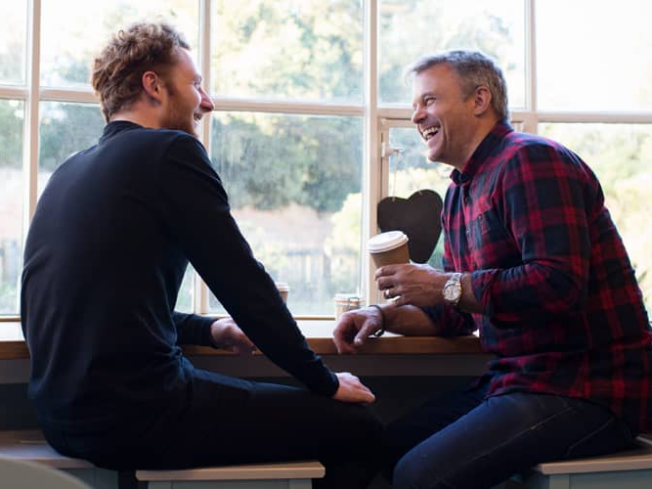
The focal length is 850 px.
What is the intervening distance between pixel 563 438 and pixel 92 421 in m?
1.00

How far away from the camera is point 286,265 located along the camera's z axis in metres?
3.12

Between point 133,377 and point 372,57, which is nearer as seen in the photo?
point 133,377

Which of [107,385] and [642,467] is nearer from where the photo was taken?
[107,385]

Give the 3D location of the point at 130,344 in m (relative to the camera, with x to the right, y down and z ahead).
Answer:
(-0.37, 0.19, 1.59)

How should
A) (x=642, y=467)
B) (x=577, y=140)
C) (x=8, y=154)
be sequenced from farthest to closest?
1. (x=577, y=140)
2. (x=8, y=154)
3. (x=642, y=467)

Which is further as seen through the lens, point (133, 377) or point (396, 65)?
point (396, 65)

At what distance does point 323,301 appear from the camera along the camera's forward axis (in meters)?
3.14

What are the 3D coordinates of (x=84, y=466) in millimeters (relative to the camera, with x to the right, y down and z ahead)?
(-504, 463, 1748)

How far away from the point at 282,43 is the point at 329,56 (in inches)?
7.1

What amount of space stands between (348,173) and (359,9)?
2.01 feet

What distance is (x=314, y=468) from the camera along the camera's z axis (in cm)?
174

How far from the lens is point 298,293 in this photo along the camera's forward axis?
312cm

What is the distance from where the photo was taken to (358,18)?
3189 mm

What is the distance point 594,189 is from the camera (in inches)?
76.6

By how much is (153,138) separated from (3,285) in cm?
142

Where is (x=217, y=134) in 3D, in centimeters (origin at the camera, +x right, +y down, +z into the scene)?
(-39, -40, 305)

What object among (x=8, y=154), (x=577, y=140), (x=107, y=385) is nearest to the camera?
(x=107, y=385)

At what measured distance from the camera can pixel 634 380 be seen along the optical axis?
1.93 meters

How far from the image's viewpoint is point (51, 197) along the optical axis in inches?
67.7

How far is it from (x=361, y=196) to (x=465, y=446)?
148 centimetres

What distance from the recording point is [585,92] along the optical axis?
131 inches

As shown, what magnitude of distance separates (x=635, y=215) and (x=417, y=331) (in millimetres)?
1454
